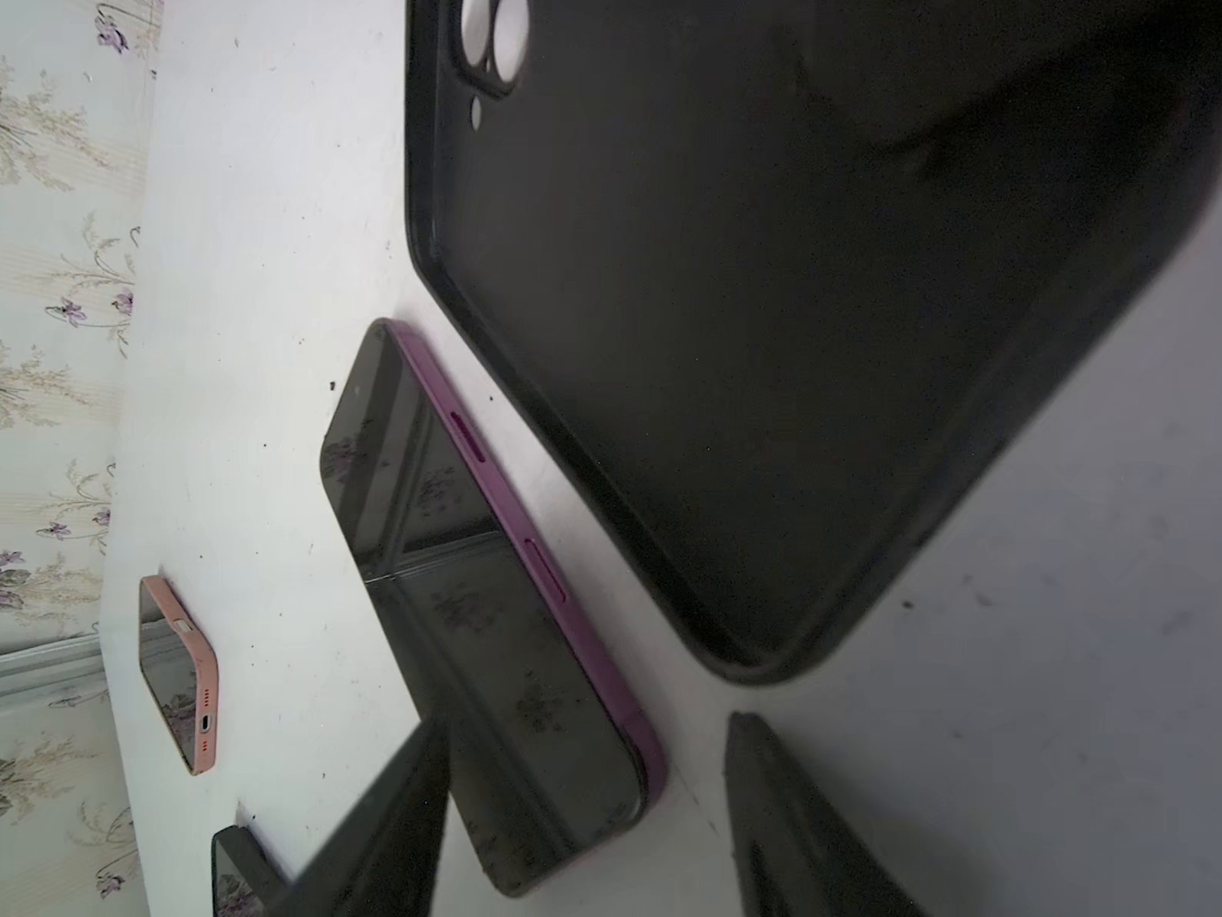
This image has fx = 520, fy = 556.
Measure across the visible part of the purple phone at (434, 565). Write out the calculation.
Actual size: about 15.6 cm
Edge pixels: (339, 399), (594, 845)
Size in pixels = sqrt((594 - 339)^2 + (845 - 399)^2) = 514 px
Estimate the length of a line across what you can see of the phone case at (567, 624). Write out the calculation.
Actual size: about 14.5 cm
Edge pixels: (401, 322), (660, 792)
Size in pixels = sqrt((660 - 401)^2 + (792 - 322)^2) = 537 px
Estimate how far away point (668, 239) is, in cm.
8.6
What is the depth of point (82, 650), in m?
0.592
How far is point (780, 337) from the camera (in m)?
0.074
